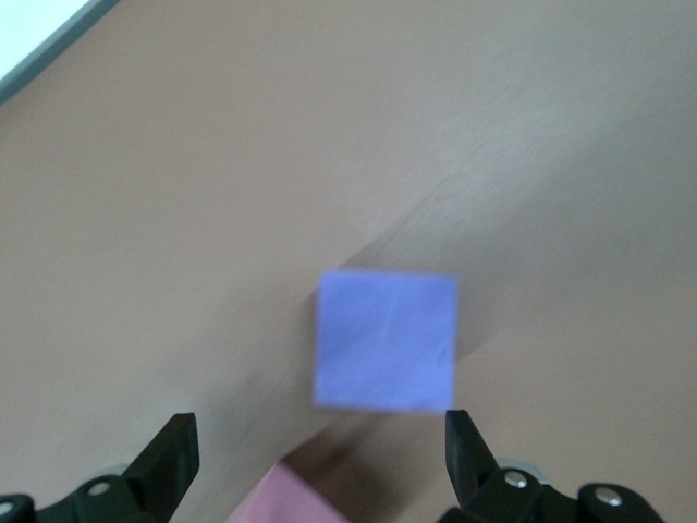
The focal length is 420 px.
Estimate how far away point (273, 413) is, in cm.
25.0
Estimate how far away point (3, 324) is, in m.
0.263
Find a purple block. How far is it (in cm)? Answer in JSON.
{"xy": [386, 324], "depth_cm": 18.4}
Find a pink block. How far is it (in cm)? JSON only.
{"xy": [281, 498], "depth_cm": 22.6}
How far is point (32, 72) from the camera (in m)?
0.259
